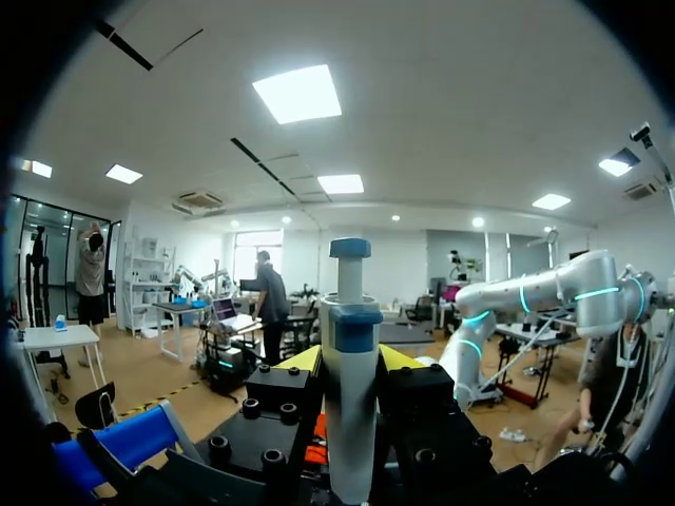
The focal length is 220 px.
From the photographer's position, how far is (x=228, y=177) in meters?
2.728

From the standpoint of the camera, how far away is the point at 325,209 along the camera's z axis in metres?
4.108

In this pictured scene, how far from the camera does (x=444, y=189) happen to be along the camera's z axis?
3.138 metres

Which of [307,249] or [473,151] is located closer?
[473,151]

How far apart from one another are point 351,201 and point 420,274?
2.501 m

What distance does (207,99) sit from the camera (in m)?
1.197

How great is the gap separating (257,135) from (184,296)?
2994mm

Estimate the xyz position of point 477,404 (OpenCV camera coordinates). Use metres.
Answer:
(1.300, 1.419, 1.663)

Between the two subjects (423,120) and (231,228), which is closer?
(423,120)

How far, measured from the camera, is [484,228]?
15.354 ft

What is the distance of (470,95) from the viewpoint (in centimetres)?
120.0

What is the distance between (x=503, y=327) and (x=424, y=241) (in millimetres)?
3426

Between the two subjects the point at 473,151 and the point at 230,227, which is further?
the point at 230,227

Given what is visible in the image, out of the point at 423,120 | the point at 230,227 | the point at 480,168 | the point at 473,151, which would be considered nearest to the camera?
the point at 423,120

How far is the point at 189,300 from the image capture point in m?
2.748

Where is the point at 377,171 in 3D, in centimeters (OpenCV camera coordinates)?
(37.3, -122.2, 275.8)

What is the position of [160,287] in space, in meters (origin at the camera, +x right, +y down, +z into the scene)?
(-3.932, 0.484, 3.454)

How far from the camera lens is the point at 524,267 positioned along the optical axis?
4.706 m

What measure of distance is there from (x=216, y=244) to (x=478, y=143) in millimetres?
6215

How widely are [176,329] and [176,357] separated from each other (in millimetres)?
432

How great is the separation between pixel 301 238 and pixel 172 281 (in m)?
3.601

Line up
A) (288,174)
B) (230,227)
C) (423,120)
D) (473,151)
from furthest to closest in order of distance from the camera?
(230,227)
(288,174)
(473,151)
(423,120)

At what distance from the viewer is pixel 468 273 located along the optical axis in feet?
7.415
